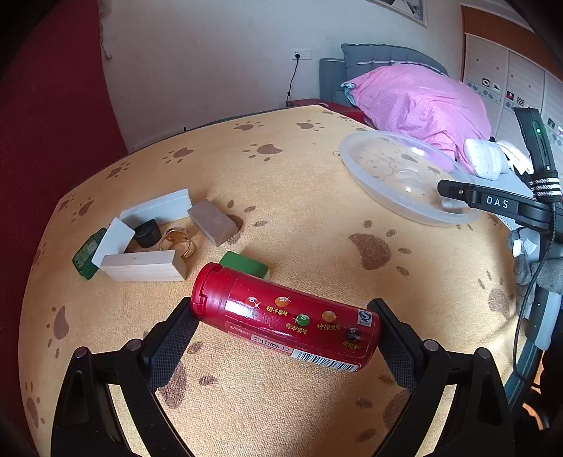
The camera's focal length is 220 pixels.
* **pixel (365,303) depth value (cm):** 16
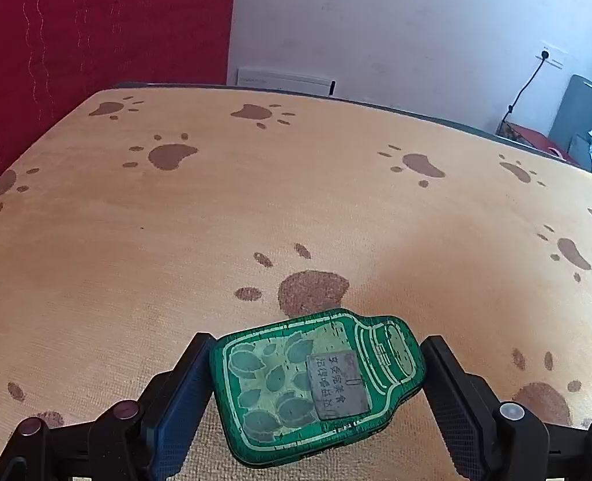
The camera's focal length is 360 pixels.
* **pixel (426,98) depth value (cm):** 137
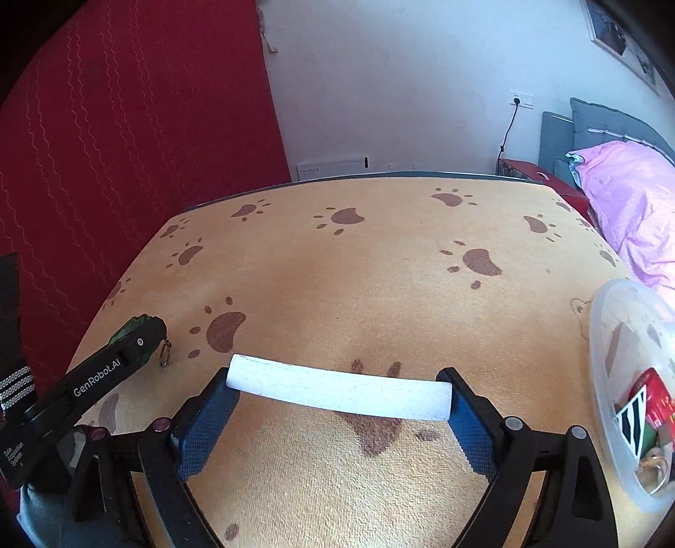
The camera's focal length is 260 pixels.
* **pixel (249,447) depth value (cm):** 14
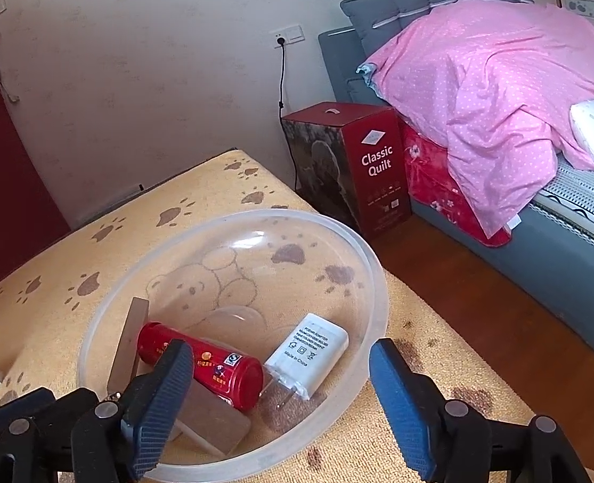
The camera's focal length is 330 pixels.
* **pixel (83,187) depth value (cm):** 137
